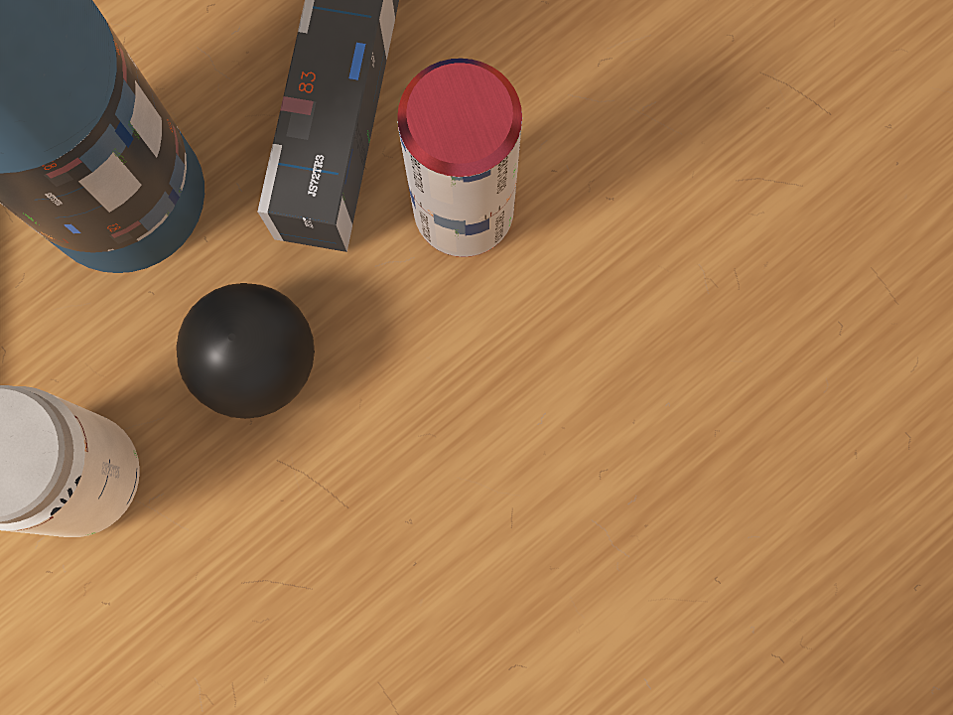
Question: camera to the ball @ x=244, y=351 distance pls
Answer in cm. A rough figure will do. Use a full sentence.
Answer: The ball @ x=244, y=351 is at a depth of 54 centimeters.

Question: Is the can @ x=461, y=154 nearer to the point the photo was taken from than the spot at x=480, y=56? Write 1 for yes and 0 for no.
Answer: 1

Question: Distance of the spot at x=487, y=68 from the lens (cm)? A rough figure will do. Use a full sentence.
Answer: The spot at x=487, y=68 has a depth from the camera of 50 centimeters.

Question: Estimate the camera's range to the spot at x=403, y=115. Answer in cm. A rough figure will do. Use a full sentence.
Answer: By my estimate, the spot at x=403, y=115 is 50 centimeters from the camera.

